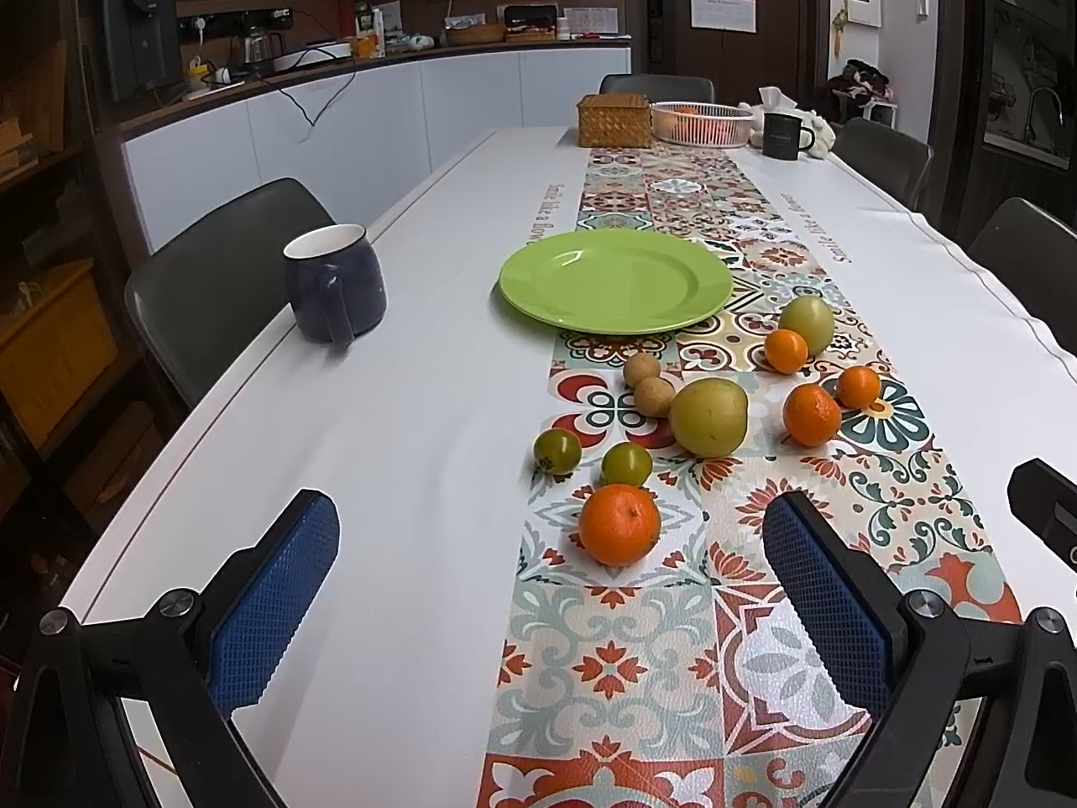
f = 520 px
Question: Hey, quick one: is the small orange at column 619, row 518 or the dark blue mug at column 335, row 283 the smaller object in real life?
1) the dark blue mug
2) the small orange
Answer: 2) the small orange

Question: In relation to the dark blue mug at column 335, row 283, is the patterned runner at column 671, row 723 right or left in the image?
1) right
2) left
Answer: 1) right

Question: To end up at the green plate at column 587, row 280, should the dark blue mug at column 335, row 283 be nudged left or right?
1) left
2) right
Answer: 2) right

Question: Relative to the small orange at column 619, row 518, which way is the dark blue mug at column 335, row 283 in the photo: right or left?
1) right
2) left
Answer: 2) left

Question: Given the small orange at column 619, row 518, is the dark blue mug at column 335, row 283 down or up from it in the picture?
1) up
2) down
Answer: 1) up

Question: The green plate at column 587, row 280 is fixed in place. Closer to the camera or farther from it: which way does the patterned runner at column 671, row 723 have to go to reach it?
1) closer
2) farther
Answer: 2) farther

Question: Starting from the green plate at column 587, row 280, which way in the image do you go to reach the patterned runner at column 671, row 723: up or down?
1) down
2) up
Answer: 1) down

